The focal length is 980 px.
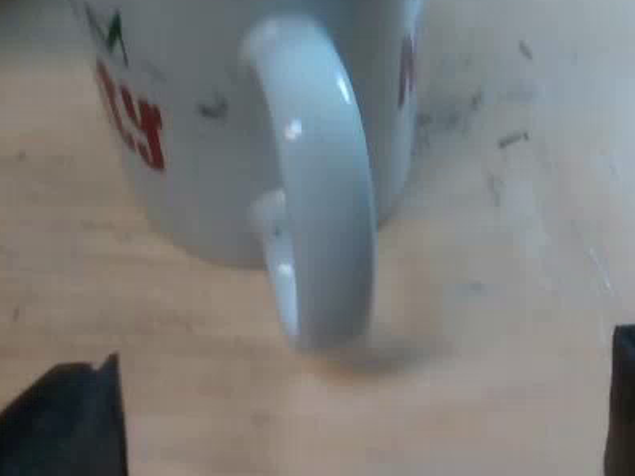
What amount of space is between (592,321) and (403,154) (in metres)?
0.064

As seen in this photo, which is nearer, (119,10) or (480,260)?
(119,10)

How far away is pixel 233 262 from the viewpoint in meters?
0.255

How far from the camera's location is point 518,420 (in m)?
0.232

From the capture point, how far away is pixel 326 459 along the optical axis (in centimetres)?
22.7

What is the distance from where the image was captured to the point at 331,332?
0.202m

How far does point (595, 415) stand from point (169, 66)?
0.127 m

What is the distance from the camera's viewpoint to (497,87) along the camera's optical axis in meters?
0.293

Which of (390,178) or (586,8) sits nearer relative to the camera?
(390,178)

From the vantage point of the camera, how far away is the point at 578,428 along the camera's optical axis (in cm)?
23.0

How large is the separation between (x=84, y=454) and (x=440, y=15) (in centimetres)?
24.0

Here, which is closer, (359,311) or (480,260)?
(359,311)

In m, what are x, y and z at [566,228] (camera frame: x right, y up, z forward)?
(0.067, 0.003, 0.263)

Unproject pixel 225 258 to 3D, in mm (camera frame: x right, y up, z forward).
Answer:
(-24, -5, 255)

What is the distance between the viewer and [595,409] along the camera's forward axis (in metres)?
0.233

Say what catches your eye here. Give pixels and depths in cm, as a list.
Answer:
- white mug (223, 21): 18.8 cm

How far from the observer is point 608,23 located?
0.308 metres

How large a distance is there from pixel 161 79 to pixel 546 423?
0.119 metres
